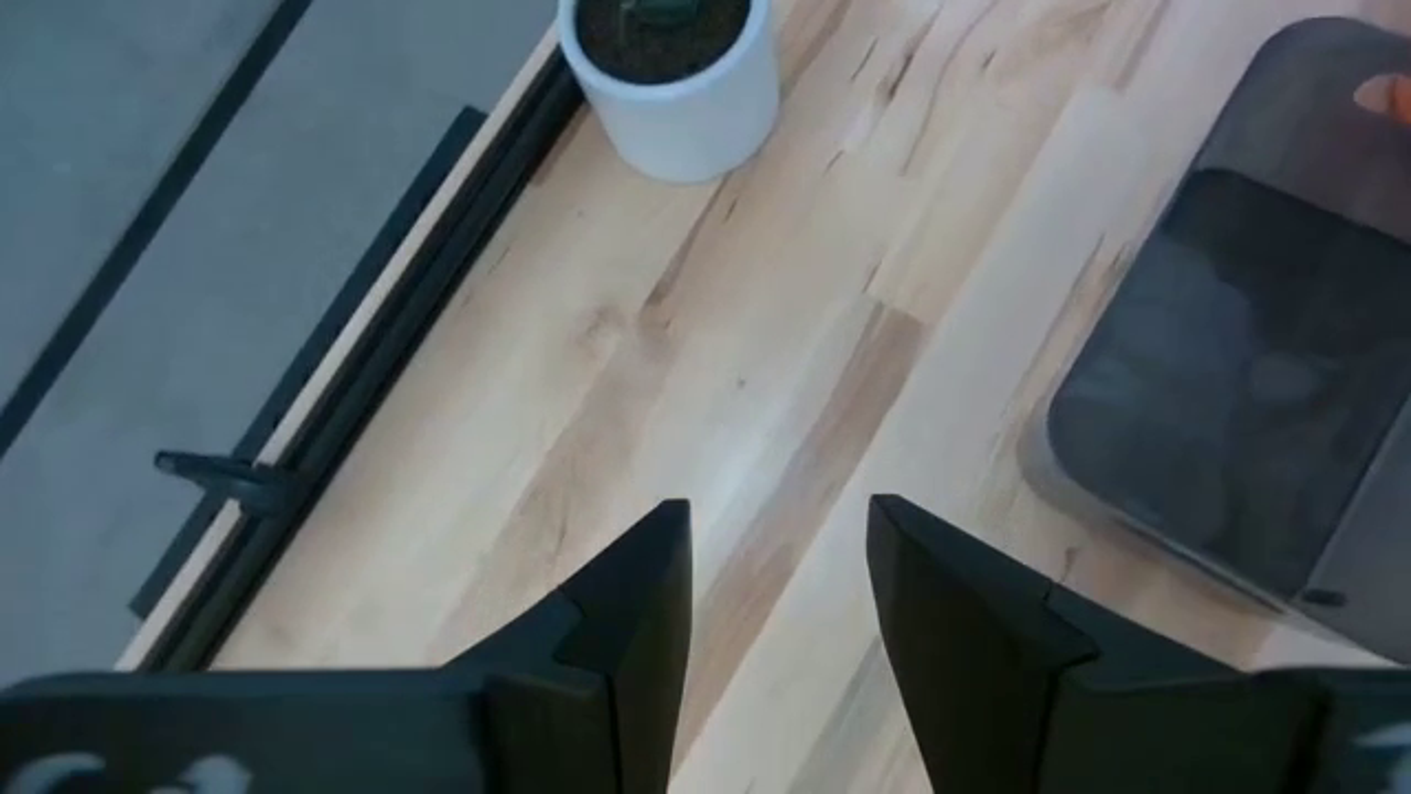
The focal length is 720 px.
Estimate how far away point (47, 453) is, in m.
1.511
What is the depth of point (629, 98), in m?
0.309
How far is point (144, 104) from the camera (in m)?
1.706
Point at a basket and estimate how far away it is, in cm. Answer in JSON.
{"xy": [1257, 378], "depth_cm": 30.9}
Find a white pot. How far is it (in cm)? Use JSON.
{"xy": [671, 65], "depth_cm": 31.0}
